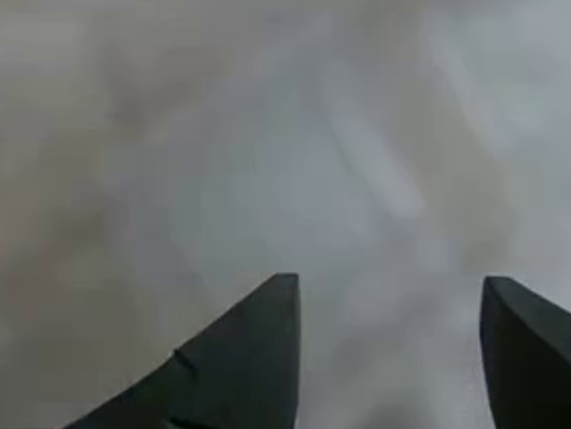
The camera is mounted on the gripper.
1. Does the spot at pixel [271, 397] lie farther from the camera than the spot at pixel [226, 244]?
no
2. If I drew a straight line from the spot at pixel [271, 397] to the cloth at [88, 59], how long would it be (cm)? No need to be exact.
It comes to 10 centimeters.
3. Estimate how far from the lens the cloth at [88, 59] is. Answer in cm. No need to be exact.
15 centimeters or so.
